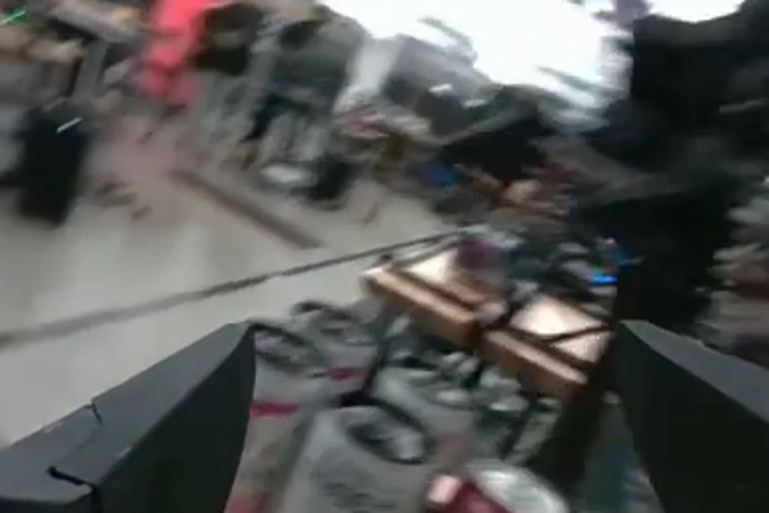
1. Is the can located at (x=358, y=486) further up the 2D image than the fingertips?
no
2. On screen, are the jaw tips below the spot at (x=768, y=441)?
no
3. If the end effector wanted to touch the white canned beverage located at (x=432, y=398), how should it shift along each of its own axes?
1.7 cm to the right / 15.0 cm down / 21.2 cm forward
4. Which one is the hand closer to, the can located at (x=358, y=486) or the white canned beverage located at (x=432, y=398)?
the can
